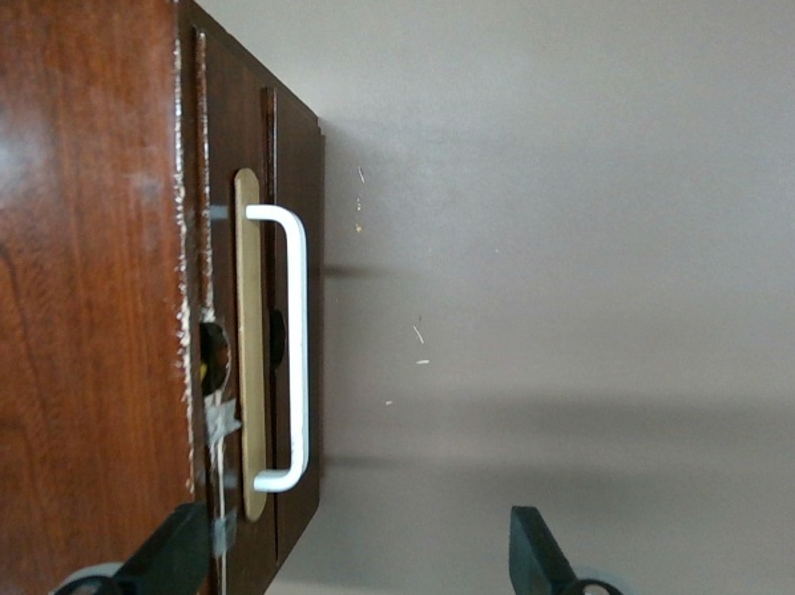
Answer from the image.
hand lateral shift for the handle located at <294, 351> ... 1.8 in to the left
Up or down in image to aim the fingers at the handle located at <294, 351> ... Up
range to the handle located at <294, 351> ... 11.4 in
